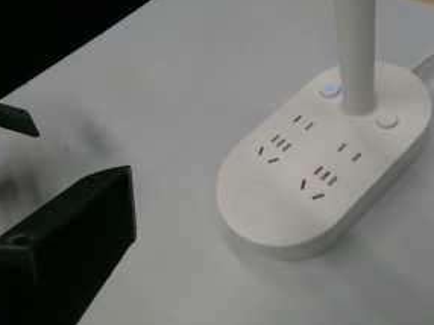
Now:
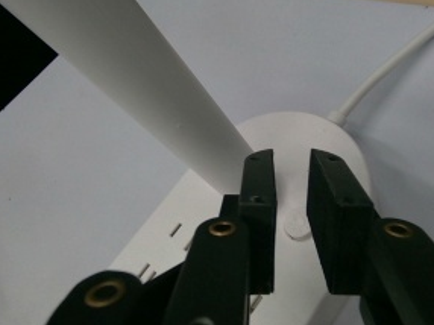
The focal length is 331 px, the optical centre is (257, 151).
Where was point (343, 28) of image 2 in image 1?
[410, 20]
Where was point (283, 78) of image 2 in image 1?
hidden
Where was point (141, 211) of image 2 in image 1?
[248, 118]
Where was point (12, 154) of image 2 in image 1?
[119, 70]
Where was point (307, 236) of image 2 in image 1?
[392, 125]
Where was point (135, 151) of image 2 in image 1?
[239, 79]
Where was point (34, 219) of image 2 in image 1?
[150, 116]
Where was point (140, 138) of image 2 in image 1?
[243, 71]
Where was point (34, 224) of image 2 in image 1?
[150, 119]
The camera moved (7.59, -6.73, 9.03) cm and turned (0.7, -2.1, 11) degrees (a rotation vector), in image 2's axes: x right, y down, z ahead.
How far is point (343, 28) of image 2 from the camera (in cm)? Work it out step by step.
In image 1: (410, 20)
Lens distortion: small
Without the rotation = (410, 20) rotated by (-0.7, 2.1, -11) degrees = (396, -6)
Shift in x = 396 − 343 = 53 px
Pixels from centre = 396 − 257 = 139 px
Depth = (focal length × move right − pixels from centre × move ahead) ÷ shift = (331 × 7.59 − 139 × 9.03) ÷ 53 = (2512.29 − 1255.17) ÷ 53 = 1257.12 ÷ 53 = 23.7 cm
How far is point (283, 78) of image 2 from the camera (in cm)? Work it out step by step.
In image 1: hidden, so can't triangulate
Depth ≈ 23.4 cm
